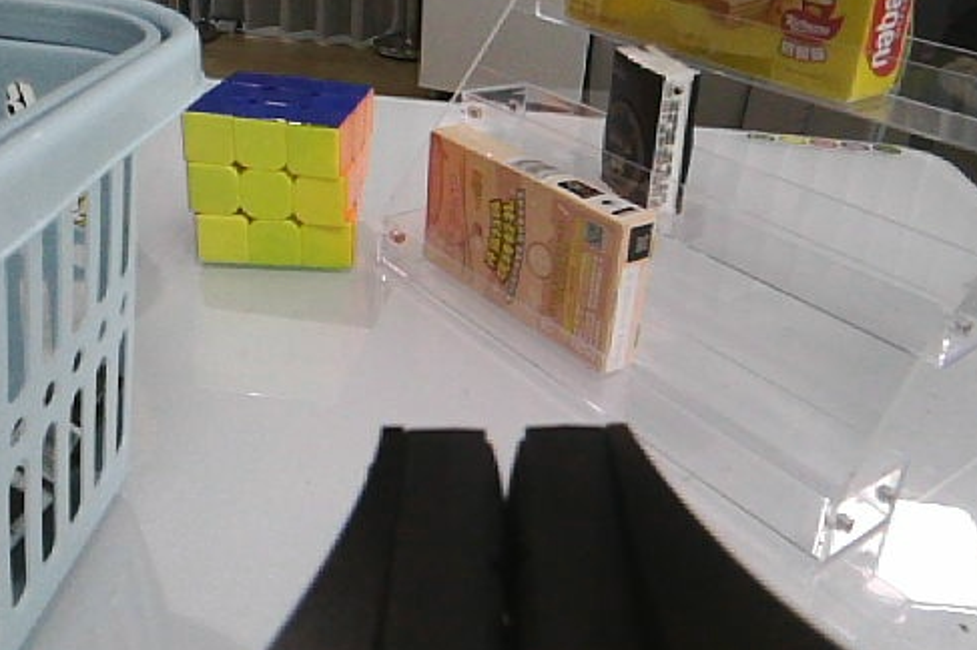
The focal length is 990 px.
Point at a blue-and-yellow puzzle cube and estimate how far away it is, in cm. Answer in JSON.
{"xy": [277, 145], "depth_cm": 54.3}
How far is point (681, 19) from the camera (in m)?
0.518
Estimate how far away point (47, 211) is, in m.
0.219
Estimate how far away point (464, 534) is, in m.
0.092
